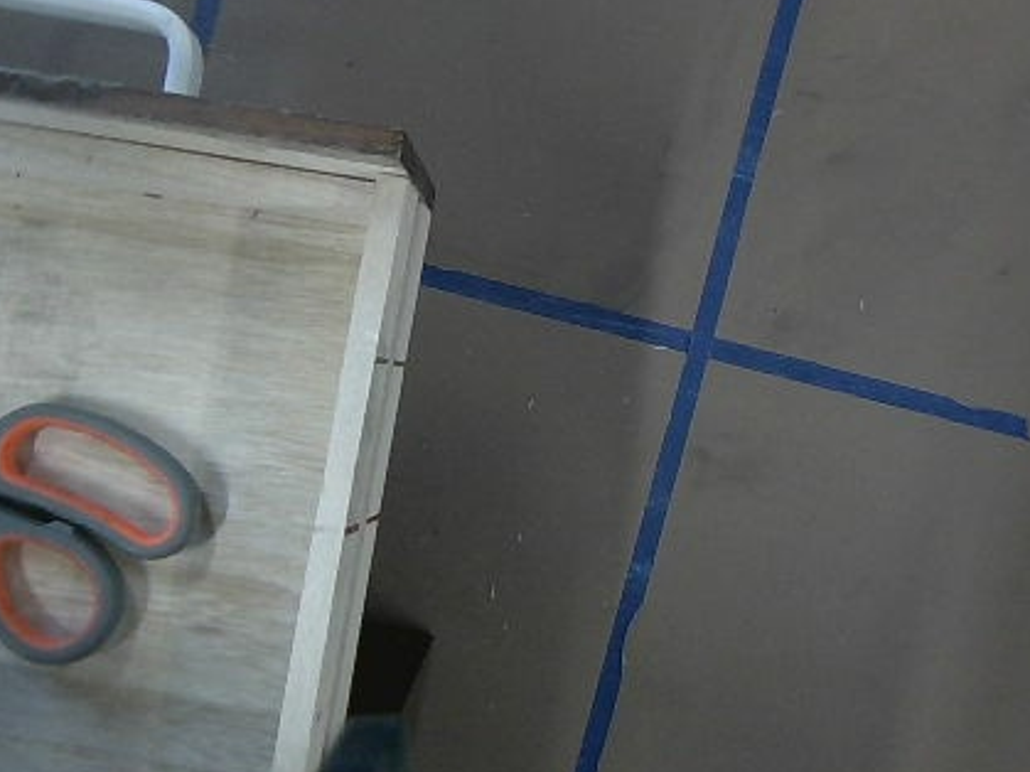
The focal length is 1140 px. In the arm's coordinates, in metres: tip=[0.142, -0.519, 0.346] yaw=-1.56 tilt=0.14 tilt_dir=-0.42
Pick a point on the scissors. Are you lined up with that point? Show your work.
Scissors: pixel (28, 492)
Spot straight below the gripper: (653, 467)
Gap right in the picture ≈ -0.207 m
Gap up in the picture ≈ 0.010 m (as if seen from straight overhead; perspective puts the point's pixel below the landing spot)
Picture right, in the arm's axes = (cos(yaw), sin(yaw)) = (cos(-1.56), sin(-1.56)) = (0.011, -1.000)
Picture up, in the arm's axes = (-sin(yaw), cos(yaw)) = (1.000, 0.011)
Move = gap right × picture right + gap up × picture up = -0.207 × (0.011, -1.000) + 0.010 × (1.000, 0.011) = (0.008, 0.207) m
Target = tip + move = (0.142, -0.519) + (0.008, 0.207) = (0.150, -0.312) m
Length of the move = √(0.008² + 0.207²) = 0.207 m
Lined up (within 0.02 m)? 0.207 ≥ 0.02, so no
